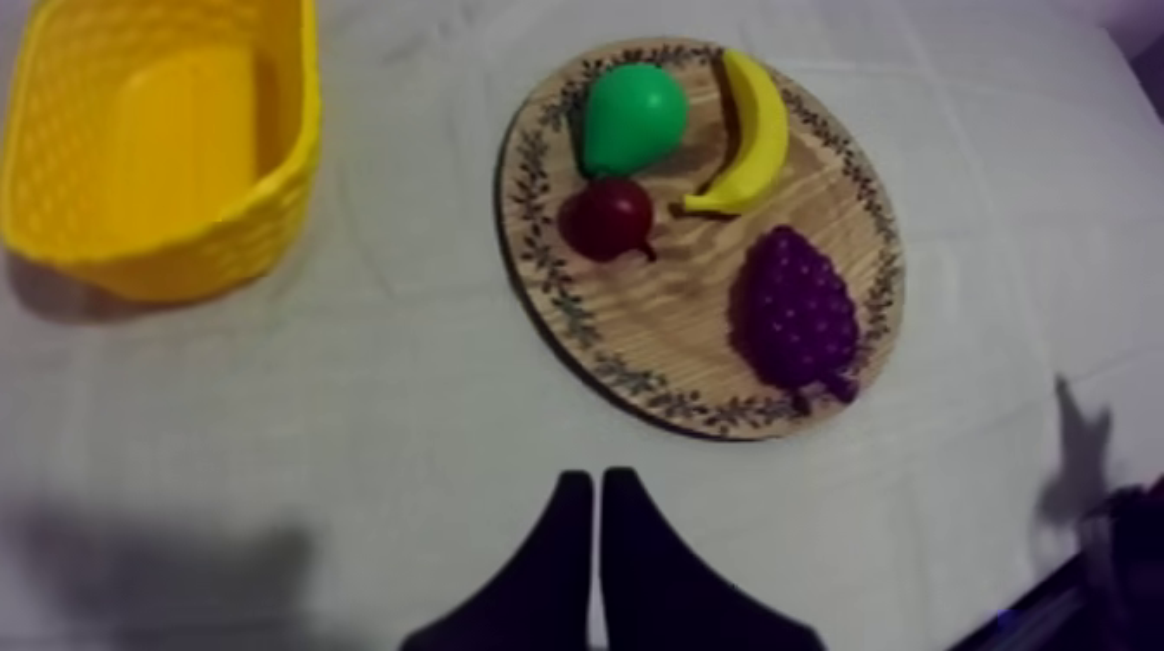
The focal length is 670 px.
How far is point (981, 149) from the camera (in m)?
0.600
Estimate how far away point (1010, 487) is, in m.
0.477
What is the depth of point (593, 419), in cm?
41.2
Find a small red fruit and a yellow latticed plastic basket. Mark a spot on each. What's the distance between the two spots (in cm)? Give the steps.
Small red fruit: at (608, 217), depth ≈ 41.4 cm
Yellow latticed plastic basket: at (163, 139), depth ≈ 38.6 cm
Offset across the image ≈ 31.3 cm
Depth offset = 41.4 - 38.6 = 2.8 cm
Total distance = √(offset across the image² + depth offset²) = √(31.3² + 2.8²) = 31.4 cm
